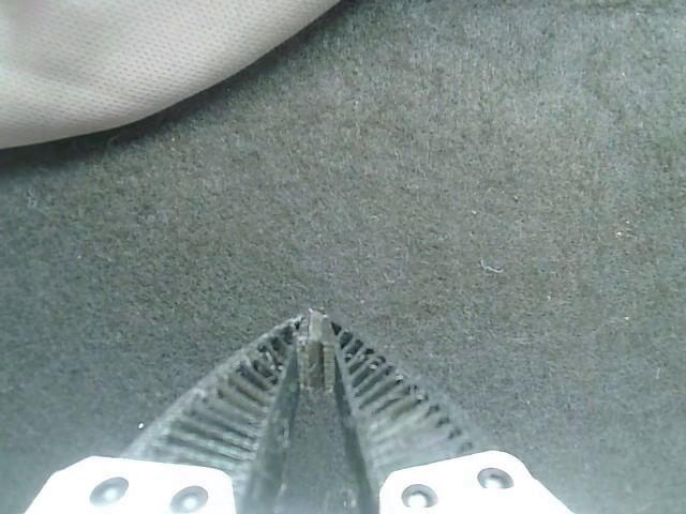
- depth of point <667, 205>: 0.15 m
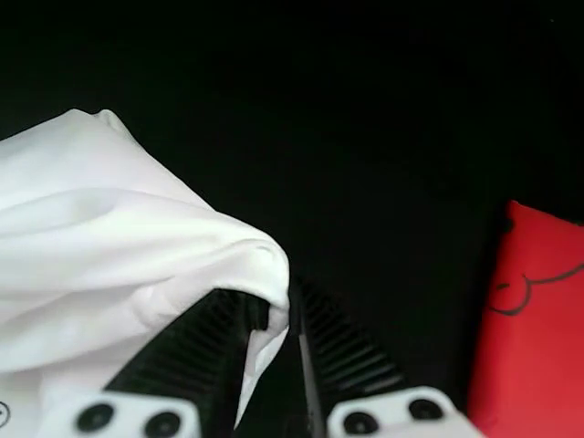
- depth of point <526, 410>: 0.22 m
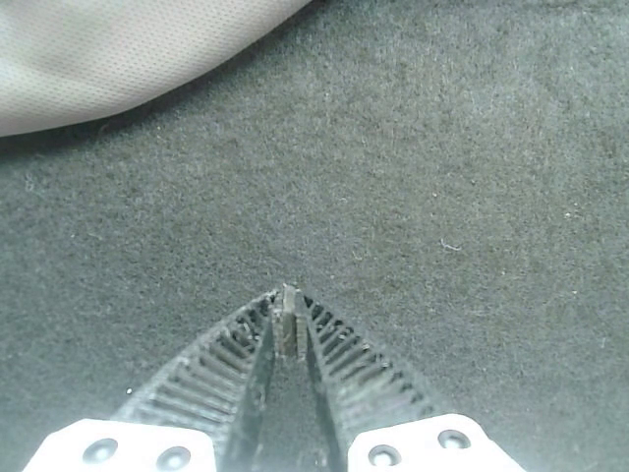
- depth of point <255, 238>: 0.15 m
